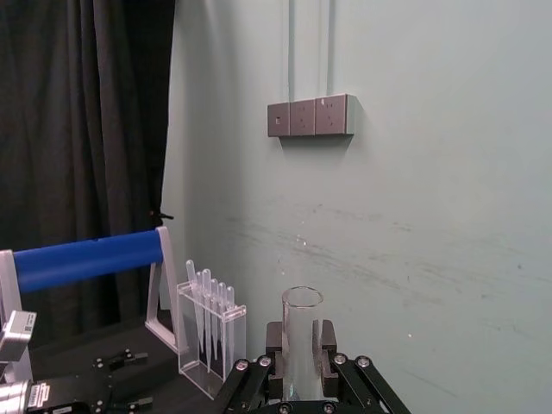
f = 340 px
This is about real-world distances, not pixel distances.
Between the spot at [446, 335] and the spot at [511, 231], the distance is 9.8 inches.
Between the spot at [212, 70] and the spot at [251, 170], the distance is 16.0 inches.
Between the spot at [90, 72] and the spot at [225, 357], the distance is 35.0 inches.
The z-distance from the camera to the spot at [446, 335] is 27.0 inches.
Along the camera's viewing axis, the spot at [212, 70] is 46.9 inches out.
